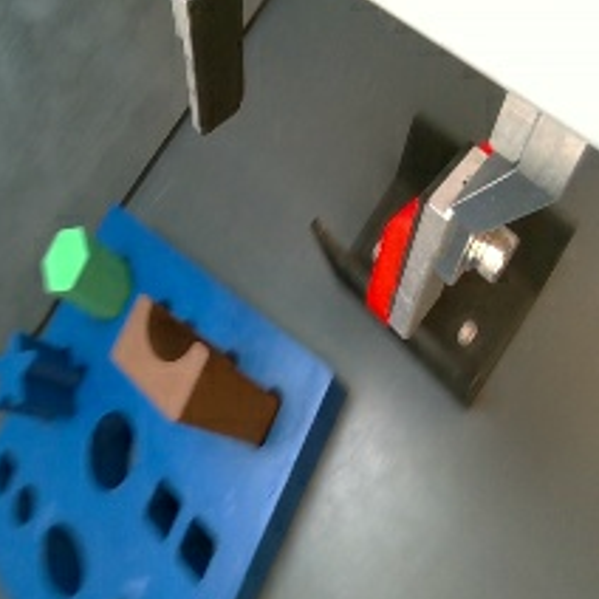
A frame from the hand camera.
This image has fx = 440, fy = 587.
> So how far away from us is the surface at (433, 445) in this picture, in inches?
12.0in
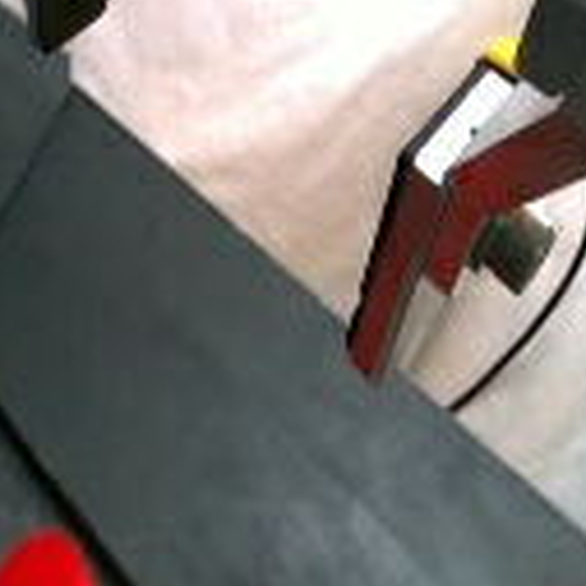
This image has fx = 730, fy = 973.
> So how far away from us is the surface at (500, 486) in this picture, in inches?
17.3in
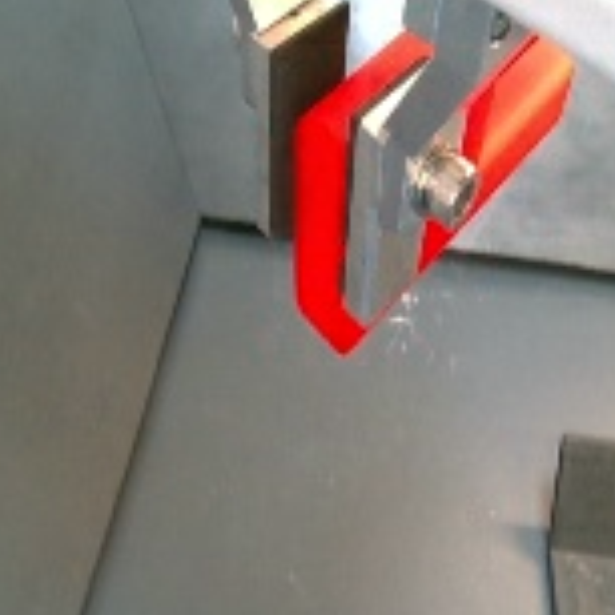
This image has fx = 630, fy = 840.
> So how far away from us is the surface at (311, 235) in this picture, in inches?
5.9in
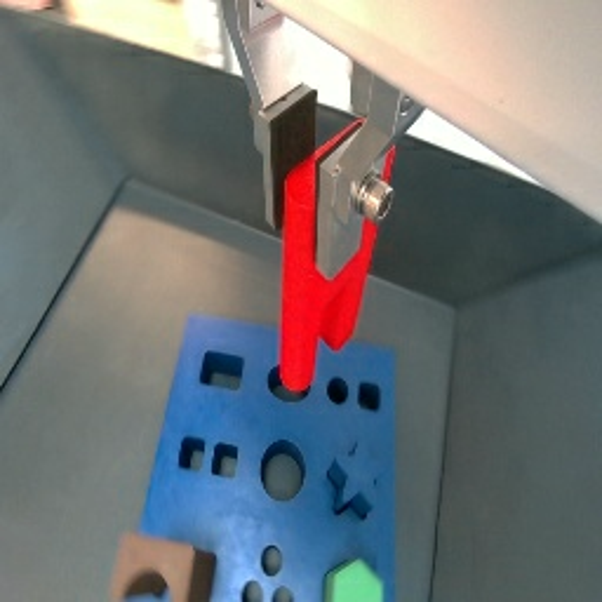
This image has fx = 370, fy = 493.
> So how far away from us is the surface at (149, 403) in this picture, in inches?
16.5in
